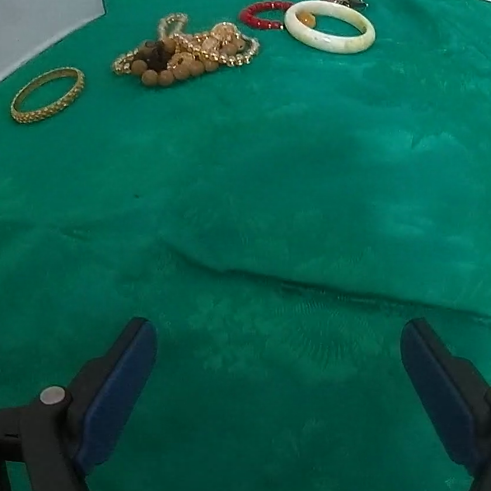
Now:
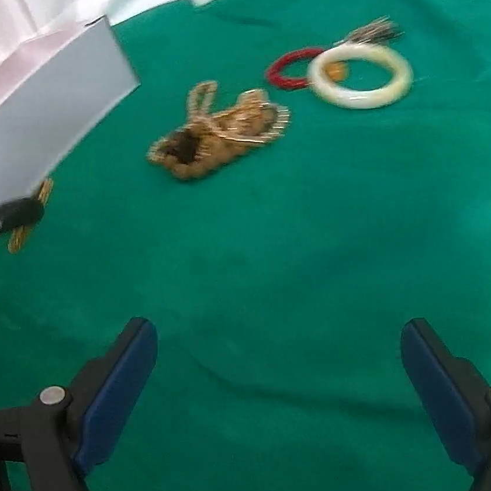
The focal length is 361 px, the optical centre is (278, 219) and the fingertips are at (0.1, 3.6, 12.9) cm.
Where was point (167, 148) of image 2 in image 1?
[137, 56]
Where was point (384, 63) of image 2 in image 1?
[354, 21]
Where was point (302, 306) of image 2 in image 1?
[275, 194]
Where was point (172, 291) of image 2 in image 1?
[133, 177]
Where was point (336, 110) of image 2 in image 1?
[305, 49]
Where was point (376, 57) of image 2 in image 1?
[347, 15]
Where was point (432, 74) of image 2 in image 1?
[397, 38]
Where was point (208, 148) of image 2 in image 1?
[179, 62]
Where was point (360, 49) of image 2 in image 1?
[333, 6]
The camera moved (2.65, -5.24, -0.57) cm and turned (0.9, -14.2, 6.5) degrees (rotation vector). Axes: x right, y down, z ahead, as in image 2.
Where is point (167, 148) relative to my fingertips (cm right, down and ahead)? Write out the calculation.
Match in image 1: (137, 56)
Lens distortion: too large to triangulate
Depth by eye ≈ 26.5 cm
Right of the camera ≈ -8.5 cm
Down from the camera ≈ -5.5 cm
From the fingertips = (right, down, depth) - fingertips = (-8.5, -5.5, 26.5) - (0.1, 3.6, 12.9) = (-8.6, -9.1, 13.6) cm
If I closed now, would that point be between the fingertips? no
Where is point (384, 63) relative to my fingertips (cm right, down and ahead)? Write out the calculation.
Match in image 1: (354, 21)
Lens distortion: too large to triangulate
Depth by eye ≈ 26.6 cm
Right of the camera ≈ 8.7 cm
Down from the camera ≈ -12.8 cm
From the fingertips = (right, down, depth) - fingertips = (8.7, -12.8, 26.6) - (0.1, 3.6, 12.9) = (8.6, -16.4, 13.7) cm
If I closed now, would that point be between the fingertips? no
